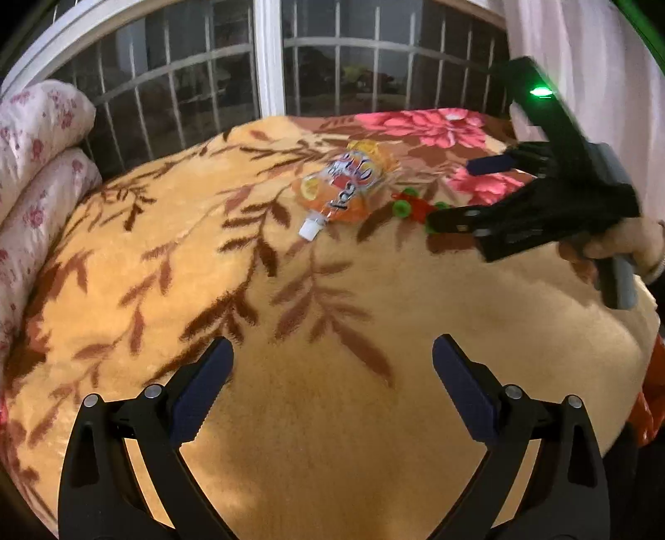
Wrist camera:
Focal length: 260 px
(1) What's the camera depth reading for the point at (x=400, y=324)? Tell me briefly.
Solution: About 17.4 centimeters.
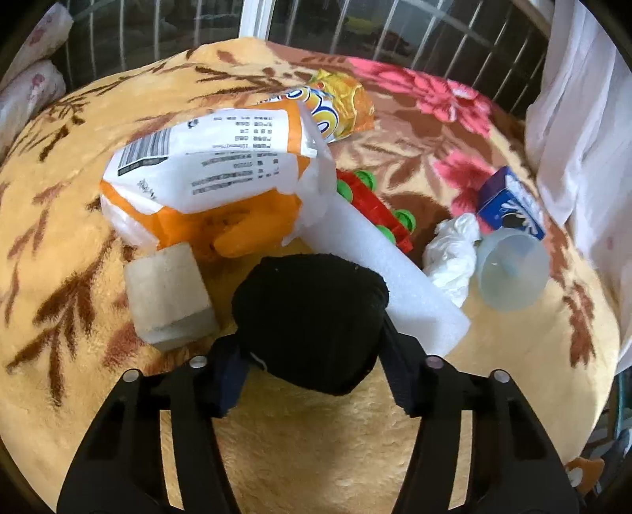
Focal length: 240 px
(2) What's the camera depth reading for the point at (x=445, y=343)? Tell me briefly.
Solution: About 11.1 centimeters.
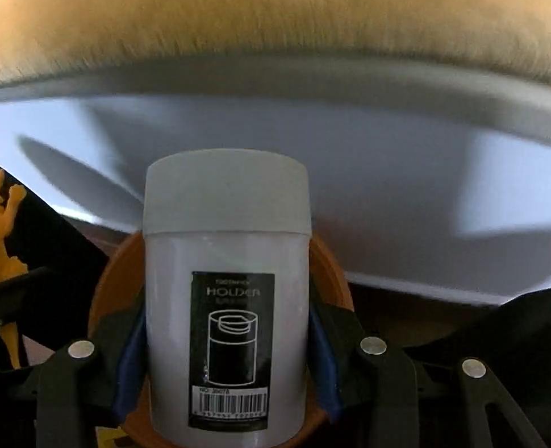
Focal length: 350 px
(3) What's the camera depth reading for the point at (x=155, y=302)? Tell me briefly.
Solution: About 8.9 centimeters.
